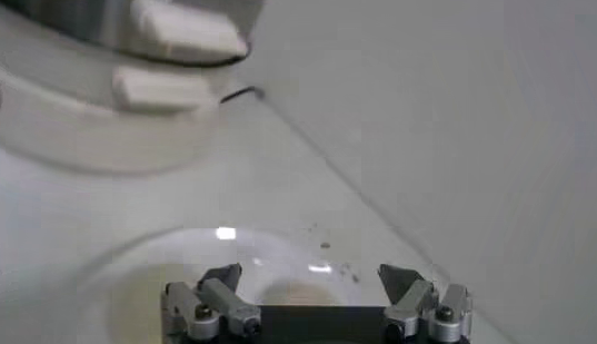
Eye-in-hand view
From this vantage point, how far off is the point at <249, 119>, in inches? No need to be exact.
22in
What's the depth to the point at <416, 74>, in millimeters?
458mm
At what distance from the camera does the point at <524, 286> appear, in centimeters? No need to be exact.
46cm
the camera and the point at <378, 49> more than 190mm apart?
yes
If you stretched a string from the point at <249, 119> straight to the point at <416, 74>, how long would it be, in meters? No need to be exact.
0.24m
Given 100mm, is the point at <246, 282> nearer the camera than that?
no
